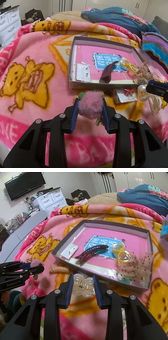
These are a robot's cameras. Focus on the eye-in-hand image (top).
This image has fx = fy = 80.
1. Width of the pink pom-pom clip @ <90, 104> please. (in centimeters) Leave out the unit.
3.1
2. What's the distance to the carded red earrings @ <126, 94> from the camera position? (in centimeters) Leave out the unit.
20.8
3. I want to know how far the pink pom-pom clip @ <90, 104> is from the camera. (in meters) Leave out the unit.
0.097
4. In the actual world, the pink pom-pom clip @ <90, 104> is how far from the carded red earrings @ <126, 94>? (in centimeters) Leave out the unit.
15.2
